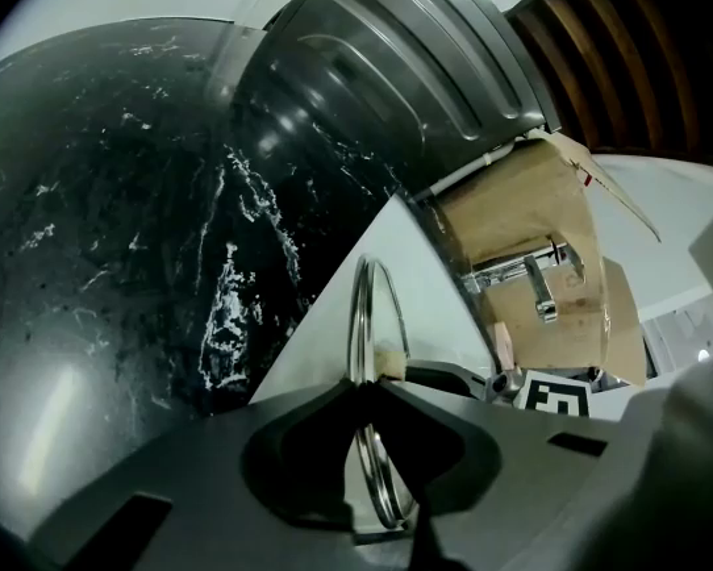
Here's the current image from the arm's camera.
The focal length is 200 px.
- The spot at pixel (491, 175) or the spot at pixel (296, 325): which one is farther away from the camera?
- the spot at pixel (491, 175)
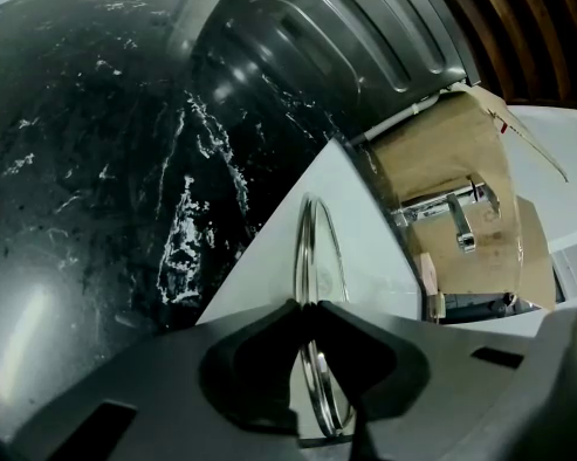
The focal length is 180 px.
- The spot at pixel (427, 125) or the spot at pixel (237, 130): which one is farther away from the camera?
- the spot at pixel (427, 125)
